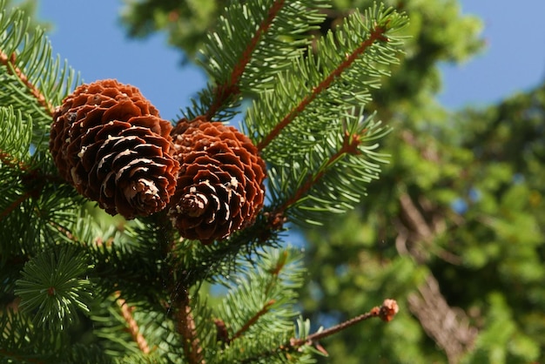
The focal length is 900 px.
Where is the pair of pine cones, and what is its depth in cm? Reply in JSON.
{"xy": [156, 161], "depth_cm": 37.9}
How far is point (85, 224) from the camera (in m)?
0.461
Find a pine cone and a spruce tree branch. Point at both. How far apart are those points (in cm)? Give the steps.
Pine cone: at (114, 149), depth ≈ 37.9 cm
Spruce tree branch: at (323, 85), depth ≈ 44.1 cm
Gap across the image ≈ 9.7 cm
Depth gap = 44.1 - 37.9 = 6.2 cm
Distance = √(gap across the image² + depth gap²) = √(9.7² + 6.2²) = 11.5 cm
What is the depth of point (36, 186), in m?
0.419
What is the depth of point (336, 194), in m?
0.458
